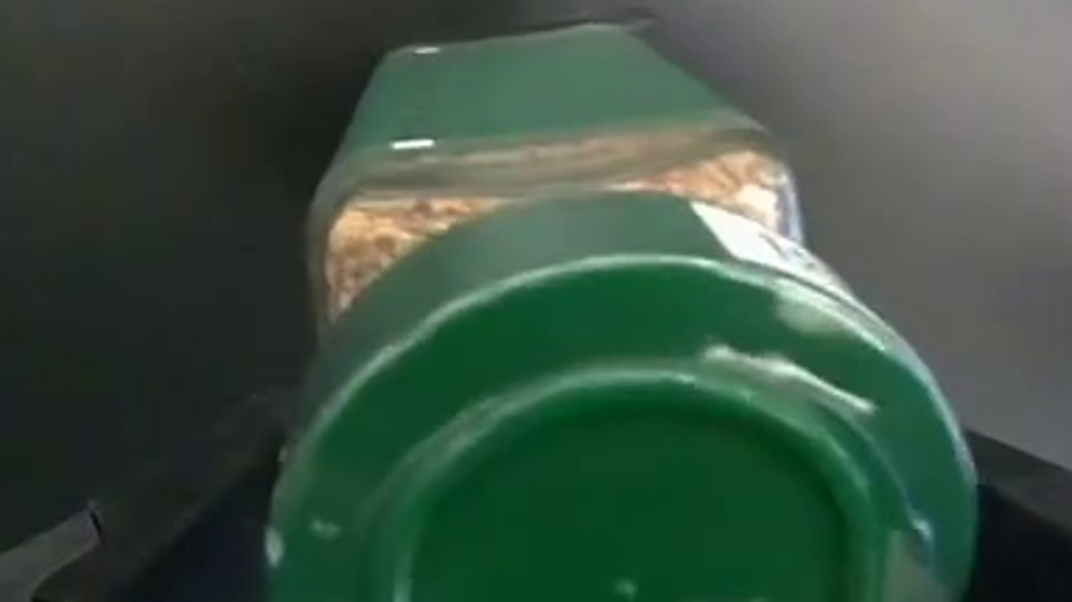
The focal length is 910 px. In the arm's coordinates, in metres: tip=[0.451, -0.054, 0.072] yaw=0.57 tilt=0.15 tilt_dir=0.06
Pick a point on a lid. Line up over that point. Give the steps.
Lid: pixel (622, 511)
Where the gripper would land: (572, 439)
Gap right in the image ≈ -0.006 m, ignoring height (the point only appears right of the landing spot because of the viewpoint)
Gap up in the image ≈ 0.020 m, ignoring height (the point only appears below the landing spot because of the viewpoint)
Image right, in the arm's axes = (cos(yaw), sin(yaw)) = (cos(0.57), sin(0.57)) = (0.842, 0.540)
Image up, in the arm's axes = (-sin(yaw), cos(yaw)) = (-0.540, 0.842)
Move = gap right * image right + gap up * image up = -0.006 * (0.842, 0.540) + 0.020 * (-0.540, 0.842) = (-0.016, 0.014) m
Goal = tip + move = (0.451, -0.054) + (-0.016, 0.014) = (0.435, -0.040) m
Distance to move = sqrt((-0.016)^2 + 0.014^2) = 0.021 m
Already lined up (within 0.02 m)? 0.021 >= 0.02, so no
